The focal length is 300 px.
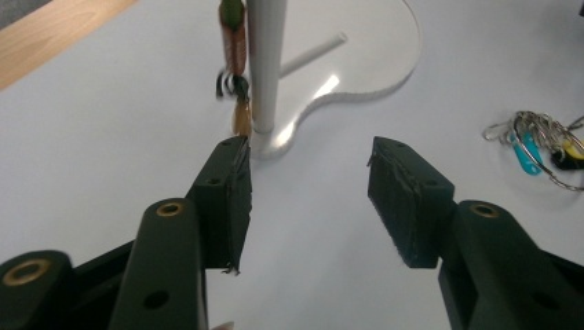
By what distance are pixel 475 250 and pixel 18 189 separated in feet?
1.020

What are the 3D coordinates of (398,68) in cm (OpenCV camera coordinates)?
(10.7, -9.8, 29.8)

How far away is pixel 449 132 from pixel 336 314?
0.203 metres

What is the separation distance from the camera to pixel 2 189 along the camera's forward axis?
236 mm

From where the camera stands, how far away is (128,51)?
0.287m

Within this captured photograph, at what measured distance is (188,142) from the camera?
265 mm

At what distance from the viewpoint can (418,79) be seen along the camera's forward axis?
12.29 inches

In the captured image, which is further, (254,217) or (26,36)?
(26,36)

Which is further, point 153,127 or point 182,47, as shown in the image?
point 182,47

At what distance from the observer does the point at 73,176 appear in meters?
0.245

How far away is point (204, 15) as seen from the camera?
12.17 inches

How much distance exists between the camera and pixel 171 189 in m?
0.250

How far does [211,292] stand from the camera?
0.751ft

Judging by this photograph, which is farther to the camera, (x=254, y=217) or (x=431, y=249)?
(x=254, y=217)

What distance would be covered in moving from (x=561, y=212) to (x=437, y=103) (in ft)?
0.506

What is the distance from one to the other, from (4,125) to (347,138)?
0.298 meters

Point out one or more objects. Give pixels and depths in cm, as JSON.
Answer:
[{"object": "keychain", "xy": [236, 47], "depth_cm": 16.4}, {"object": "post", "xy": [266, 62], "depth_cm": 17.7}]

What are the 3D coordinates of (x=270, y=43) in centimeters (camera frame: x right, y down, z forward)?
(-1.2, -6.6, 16.2)
